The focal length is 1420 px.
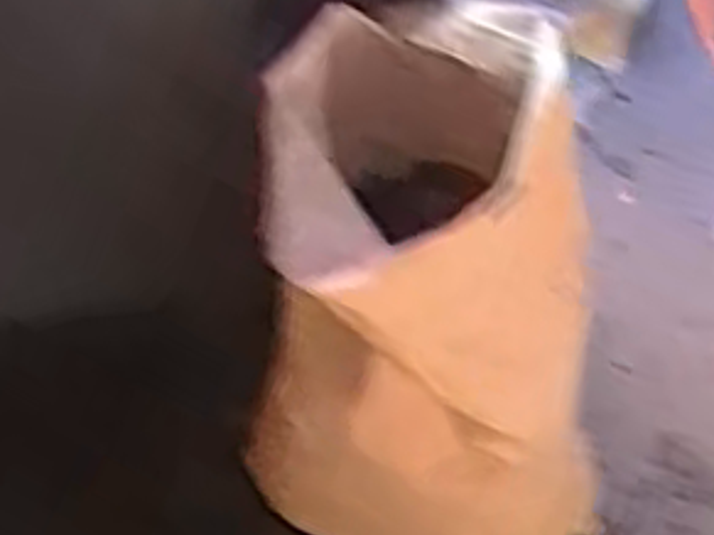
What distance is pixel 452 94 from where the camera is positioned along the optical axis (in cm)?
151.3

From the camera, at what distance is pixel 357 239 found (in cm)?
126.8

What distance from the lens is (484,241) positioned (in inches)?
49.80

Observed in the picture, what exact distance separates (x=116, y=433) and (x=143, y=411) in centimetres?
3.7

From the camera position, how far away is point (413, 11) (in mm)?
1430

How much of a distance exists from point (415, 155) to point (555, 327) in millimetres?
340

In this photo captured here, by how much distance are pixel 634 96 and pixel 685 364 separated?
0.69 metres

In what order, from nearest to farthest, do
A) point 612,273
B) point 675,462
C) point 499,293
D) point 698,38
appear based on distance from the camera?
point 499,293 < point 675,462 < point 612,273 < point 698,38

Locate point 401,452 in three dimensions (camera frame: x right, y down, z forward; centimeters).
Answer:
(4.3, 17.8, 137.2)

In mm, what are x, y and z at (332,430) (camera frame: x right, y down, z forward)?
(-24, 165, 1447)

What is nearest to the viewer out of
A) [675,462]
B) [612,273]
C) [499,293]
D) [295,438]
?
[499,293]

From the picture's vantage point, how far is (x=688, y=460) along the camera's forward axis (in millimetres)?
1712

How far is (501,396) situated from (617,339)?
0.59 metres

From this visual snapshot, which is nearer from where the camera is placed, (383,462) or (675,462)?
(383,462)

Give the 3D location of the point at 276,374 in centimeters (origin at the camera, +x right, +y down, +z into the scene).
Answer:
(-8.2, 10.9, 147.1)

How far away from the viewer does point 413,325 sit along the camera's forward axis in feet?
4.04

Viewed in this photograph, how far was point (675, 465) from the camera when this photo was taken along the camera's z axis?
1.71 metres

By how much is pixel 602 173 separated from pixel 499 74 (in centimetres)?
75.4

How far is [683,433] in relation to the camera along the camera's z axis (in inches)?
68.78

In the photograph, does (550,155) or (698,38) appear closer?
(550,155)

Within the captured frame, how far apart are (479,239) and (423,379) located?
0.14 meters

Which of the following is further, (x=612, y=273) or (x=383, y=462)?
(x=612, y=273)

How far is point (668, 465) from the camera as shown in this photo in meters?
1.71
